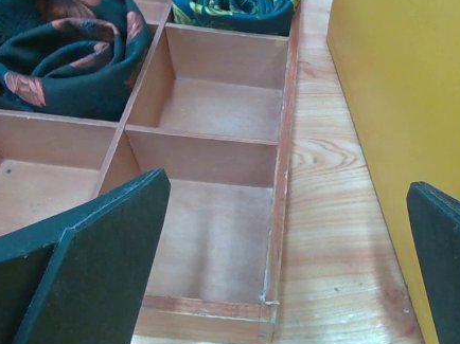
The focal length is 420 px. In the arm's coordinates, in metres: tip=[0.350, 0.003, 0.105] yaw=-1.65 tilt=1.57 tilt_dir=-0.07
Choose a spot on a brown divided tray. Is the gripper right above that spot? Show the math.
Brown divided tray: pixel (209, 113)
Spot straight below the gripper: (281, 241)
Error right in the image ≈ -0.052 m
Error up in the image ≈ 0.111 m
Image right, in the arm's axes = (cos(yaw), sin(yaw)) = (cos(-1.65), sin(-1.65)) = (-0.079, -0.997)
Image up, in the arm's axes = (-sin(yaw), cos(yaw)) = (0.997, -0.079)
Move = error right × image right + error up × image up = -0.052 × (-0.079, -0.997) + 0.111 × (0.997, -0.079) = (0.115, 0.043) m
New position = tip + move = (0.350, 0.003) + (0.115, 0.043) = (0.465, 0.046) m
Length of the move = √(0.115² + 0.043²) = 0.123 m
Lined up (within 0.02 m)? 0.123 ≥ 0.02, so no
